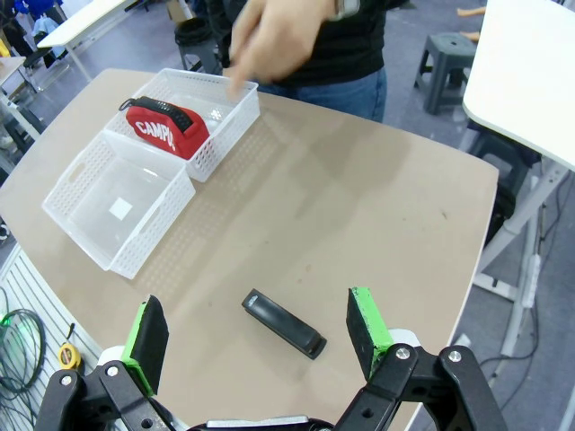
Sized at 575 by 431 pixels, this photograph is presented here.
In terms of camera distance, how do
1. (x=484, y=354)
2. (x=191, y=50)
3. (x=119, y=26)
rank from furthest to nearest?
(x=119, y=26)
(x=191, y=50)
(x=484, y=354)

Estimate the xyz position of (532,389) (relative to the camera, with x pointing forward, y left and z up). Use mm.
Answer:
(968, -1044, -712)

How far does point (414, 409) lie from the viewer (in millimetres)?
341

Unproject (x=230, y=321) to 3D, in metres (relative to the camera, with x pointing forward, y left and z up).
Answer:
(0.441, 0.081, -0.139)

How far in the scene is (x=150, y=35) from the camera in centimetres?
290.0

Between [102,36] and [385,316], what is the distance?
4695mm

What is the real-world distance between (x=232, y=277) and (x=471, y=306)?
3.882 ft

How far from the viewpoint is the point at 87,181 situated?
2.009ft

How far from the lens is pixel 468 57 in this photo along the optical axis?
137.4cm

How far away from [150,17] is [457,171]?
418.2 cm

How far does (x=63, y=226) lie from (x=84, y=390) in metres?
0.533

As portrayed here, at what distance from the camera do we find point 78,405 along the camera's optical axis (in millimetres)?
79

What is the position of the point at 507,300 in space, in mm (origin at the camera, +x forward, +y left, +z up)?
(1190, -977, -347)

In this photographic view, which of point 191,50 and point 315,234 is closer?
point 315,234

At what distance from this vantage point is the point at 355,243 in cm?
46.7

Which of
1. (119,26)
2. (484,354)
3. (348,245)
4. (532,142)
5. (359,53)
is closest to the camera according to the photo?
(348,245)

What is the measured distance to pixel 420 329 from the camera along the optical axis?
1.282 ft

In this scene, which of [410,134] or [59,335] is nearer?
[410,134]

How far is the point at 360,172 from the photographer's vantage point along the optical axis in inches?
20.72

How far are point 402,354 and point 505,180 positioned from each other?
4.945ft

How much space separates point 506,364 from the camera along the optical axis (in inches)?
41.65

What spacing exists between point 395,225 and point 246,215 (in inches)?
9.25

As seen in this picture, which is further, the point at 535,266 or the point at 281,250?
the point at 535,266
